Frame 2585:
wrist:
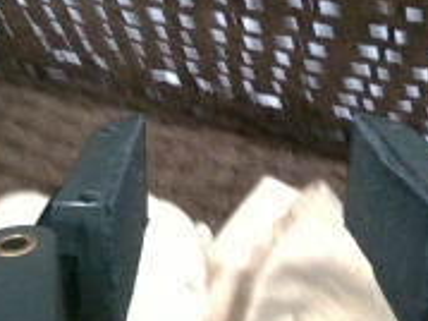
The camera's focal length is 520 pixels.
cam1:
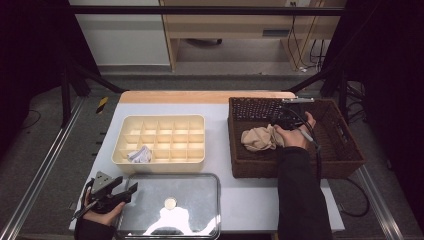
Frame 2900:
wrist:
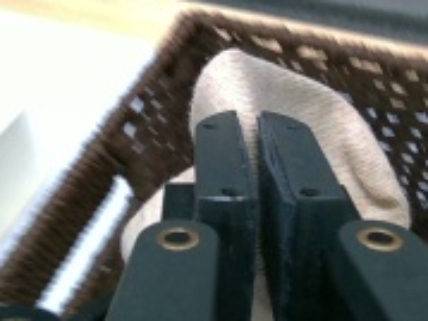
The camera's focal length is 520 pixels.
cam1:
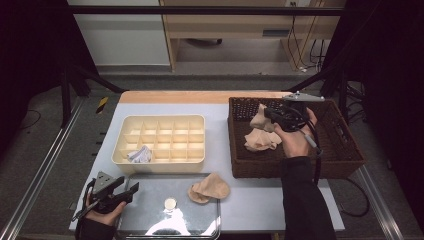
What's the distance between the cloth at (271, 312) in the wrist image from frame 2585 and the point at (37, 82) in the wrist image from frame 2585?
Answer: It comes to 159 millimeters.
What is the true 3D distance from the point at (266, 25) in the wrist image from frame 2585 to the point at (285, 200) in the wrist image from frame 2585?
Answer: roughly 66 millimeters
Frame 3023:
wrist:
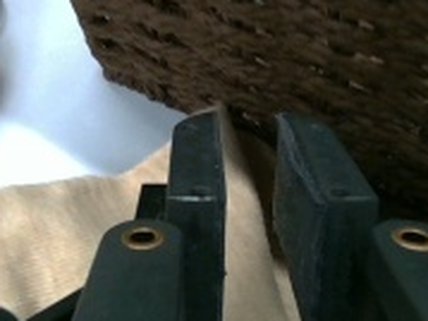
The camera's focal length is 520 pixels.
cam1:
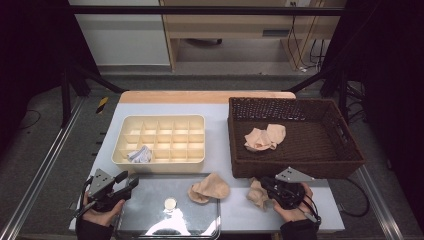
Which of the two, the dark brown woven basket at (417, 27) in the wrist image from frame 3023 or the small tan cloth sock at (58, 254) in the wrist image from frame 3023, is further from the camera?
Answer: The small tan cloth sock.
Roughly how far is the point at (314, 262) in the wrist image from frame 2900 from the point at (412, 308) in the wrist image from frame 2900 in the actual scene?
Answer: 21 millimeters
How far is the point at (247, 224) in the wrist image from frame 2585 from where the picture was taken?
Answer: 197 millimeters from the camera.
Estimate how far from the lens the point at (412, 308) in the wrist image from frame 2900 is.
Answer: The depth is 60 millimeters.
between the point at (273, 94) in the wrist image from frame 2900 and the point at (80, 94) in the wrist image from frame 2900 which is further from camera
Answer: The farther one is the point at (80, 94) in the wrist image from frame 2900.
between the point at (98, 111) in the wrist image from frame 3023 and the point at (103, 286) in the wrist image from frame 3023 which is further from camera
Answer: The point at (98, 111) in the wrist image from frame 3023, by depth.
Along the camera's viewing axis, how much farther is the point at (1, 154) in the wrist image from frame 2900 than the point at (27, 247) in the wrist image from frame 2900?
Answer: Roughly 106 millimeters.
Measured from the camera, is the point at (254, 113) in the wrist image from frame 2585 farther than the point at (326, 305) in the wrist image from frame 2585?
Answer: Yes
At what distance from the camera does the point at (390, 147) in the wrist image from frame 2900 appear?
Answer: The depth is 285 millimeters.
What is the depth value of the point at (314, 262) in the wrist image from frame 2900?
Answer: Its depth is about 80 millimeters.
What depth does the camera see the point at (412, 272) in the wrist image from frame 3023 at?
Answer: Around 64 millimeters.
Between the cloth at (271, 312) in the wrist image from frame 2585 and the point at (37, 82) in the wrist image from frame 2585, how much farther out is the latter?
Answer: Roughly 89 millimeters.
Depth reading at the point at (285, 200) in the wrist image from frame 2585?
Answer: It's roughly 201 millimeters from the lens.
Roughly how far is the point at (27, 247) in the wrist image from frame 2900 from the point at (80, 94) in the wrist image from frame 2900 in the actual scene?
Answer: Just about 242 millimeters.
